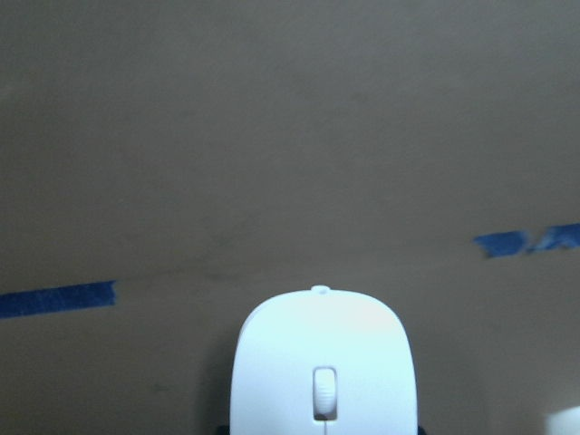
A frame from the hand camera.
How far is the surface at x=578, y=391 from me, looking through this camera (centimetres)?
18.7cm
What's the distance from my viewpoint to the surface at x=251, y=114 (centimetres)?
15.5cm
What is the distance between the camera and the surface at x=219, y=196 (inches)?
6.3in
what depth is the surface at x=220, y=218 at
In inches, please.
6.4in
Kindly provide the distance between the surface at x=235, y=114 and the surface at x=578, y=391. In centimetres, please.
19.1cm
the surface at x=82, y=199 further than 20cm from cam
no
